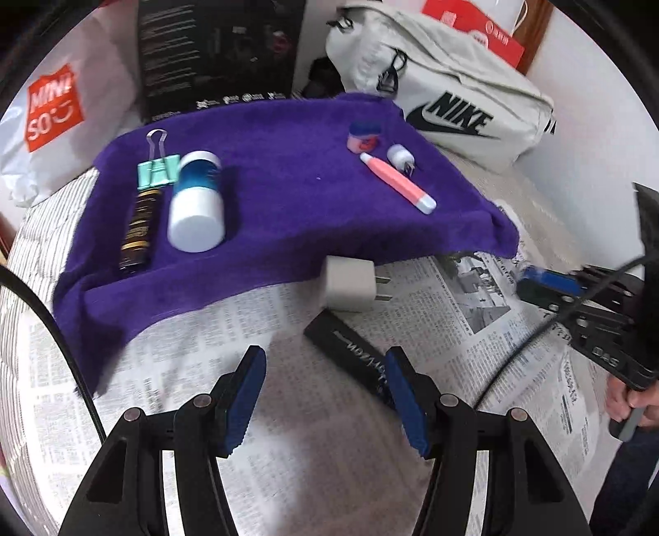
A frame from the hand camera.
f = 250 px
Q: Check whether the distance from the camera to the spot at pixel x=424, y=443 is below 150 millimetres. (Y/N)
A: Y
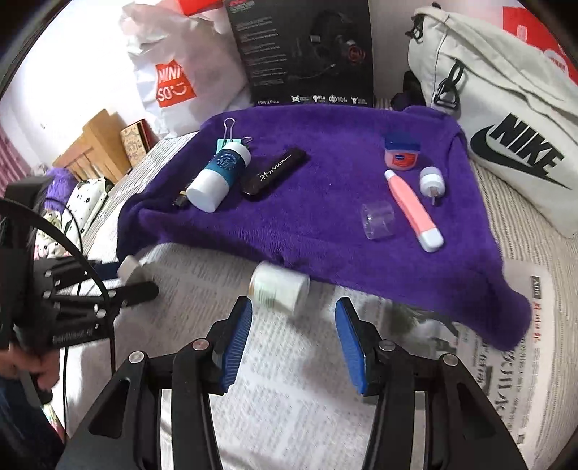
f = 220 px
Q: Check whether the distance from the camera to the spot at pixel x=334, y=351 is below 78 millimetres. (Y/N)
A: N
